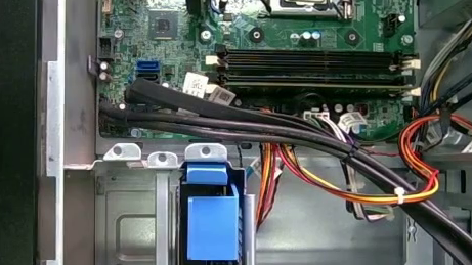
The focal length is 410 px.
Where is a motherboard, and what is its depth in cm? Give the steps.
Position in the image: (277, 9)
Endpoints: (98, 23), (414, 23)
Size in the image = 414 - 98 = 316 px
Physical size ≈ 24.5 cm
Depth = focal length * physical size / size in the image = 410 * 24.5 / 316 = 31.8 cm
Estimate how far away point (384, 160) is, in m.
0.307
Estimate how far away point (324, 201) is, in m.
0.327
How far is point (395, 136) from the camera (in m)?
0.306
